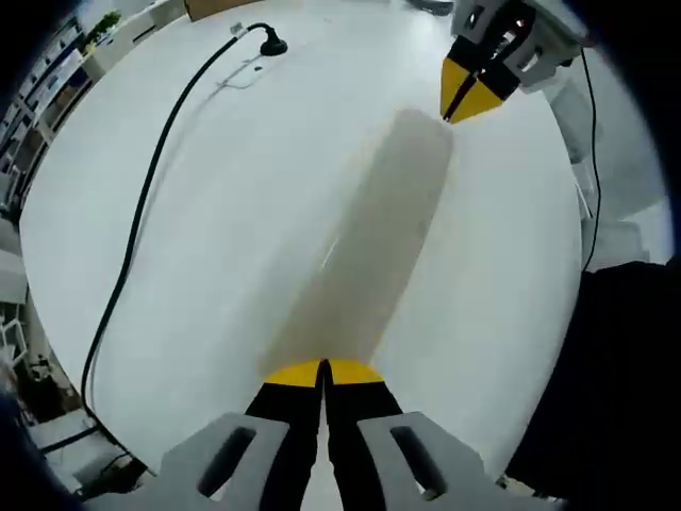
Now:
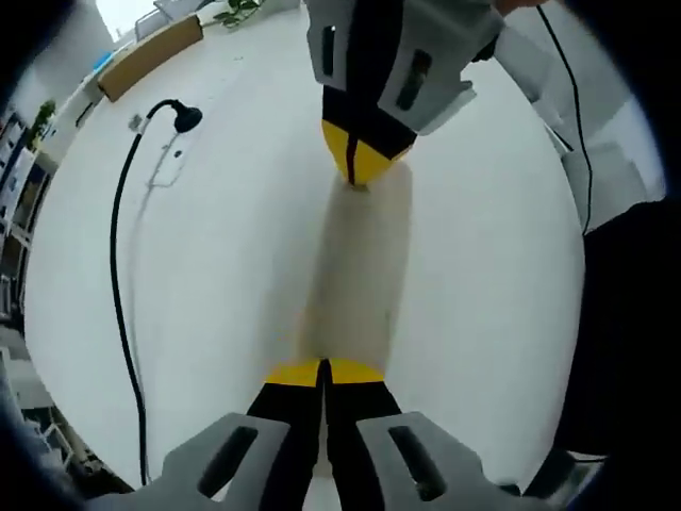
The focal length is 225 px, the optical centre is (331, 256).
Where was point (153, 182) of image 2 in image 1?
[227, 83]
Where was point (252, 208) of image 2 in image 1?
[317, 123]
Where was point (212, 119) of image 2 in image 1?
[296, 55]
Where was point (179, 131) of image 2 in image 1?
[263, 54]
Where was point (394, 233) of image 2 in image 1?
[428, 182]
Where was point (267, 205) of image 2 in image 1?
[331, 125]
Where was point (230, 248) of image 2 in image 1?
[287, 145]
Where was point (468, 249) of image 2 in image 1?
[484, 222]
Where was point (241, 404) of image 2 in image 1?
[238, 286]
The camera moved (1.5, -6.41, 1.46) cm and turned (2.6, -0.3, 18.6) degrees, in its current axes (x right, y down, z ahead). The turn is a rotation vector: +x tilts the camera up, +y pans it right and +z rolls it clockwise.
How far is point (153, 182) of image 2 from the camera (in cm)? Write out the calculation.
Match in image 1: (227, 83)
Lens distortion: too large to triangulate
Estimated depth ≈ 17.8 cm
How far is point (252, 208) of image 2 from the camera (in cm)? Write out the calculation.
Match in image 1: (317, 123)
Lens distortion: too large to triangulate
Estimated depth ≈ 17.1 cm
